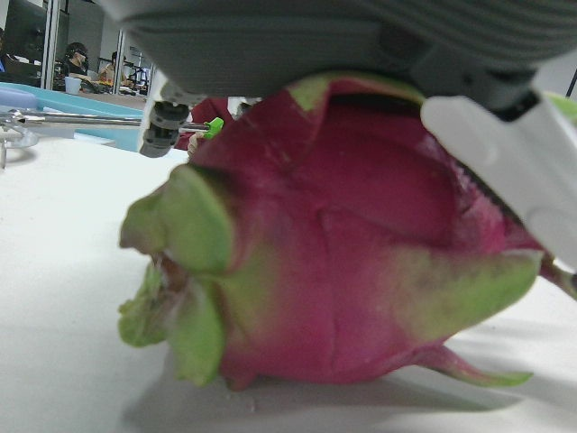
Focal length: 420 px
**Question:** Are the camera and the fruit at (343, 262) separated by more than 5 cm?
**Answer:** yep

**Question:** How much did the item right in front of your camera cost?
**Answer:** Can't tell from the photo.

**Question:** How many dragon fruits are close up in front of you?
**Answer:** One.

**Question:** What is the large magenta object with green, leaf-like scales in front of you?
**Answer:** It is a dragon fruit.

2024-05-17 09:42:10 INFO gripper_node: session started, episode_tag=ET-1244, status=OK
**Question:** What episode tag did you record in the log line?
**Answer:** ET-1244

